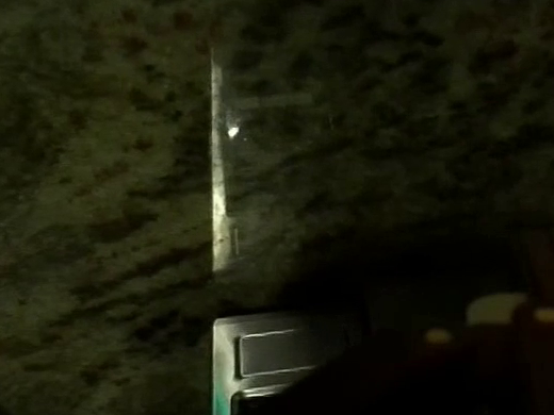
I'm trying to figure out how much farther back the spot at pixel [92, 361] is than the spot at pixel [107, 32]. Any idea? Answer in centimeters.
14.5

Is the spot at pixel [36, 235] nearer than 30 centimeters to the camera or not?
No

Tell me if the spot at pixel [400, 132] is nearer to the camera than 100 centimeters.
Yes

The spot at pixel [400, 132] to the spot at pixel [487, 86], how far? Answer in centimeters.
5.2

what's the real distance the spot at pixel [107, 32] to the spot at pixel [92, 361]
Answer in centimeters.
23.1

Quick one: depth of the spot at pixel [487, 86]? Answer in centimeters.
39.6

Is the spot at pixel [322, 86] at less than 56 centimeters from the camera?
Yes

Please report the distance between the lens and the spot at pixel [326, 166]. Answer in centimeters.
42.5

